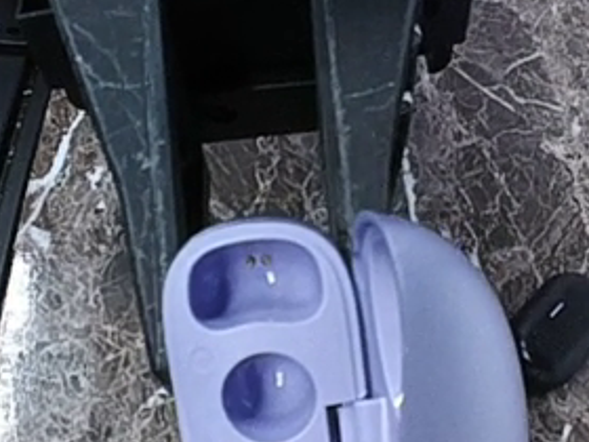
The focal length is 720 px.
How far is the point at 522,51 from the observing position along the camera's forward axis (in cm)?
42.6

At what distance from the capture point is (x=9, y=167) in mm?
335

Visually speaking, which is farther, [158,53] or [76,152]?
[76,152]

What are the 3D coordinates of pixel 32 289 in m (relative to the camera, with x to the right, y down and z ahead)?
(-0.115, 0.030, 0.303)

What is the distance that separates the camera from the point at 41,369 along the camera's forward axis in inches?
11.27

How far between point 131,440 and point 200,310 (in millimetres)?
202

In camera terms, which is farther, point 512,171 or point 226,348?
point 512,171

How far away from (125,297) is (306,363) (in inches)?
8.88

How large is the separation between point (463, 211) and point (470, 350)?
0.282 m

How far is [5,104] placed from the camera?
0.349 m

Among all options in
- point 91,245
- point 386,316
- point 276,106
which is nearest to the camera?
point 386,316

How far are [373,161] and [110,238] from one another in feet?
0.755

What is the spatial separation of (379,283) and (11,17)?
340 mm

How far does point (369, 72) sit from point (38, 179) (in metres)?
0.253

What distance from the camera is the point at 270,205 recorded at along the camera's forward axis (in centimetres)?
34.4

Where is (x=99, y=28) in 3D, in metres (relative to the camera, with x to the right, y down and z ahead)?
(-0.034, -0.034, 0.120)

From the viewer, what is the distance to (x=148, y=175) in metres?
0.114

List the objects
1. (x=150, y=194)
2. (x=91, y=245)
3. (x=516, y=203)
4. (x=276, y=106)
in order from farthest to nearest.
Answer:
(x=516, y=203) > (x=91, y=245) > (x=276, y=106) > (x=150, y=194)

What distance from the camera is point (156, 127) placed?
11.6 centimetres

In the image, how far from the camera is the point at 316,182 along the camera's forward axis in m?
0.354

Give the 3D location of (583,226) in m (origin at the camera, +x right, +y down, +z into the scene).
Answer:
(0.155, 0.003, 0.367)

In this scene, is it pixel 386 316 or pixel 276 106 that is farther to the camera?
pixel 276 106

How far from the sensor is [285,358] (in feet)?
0.327
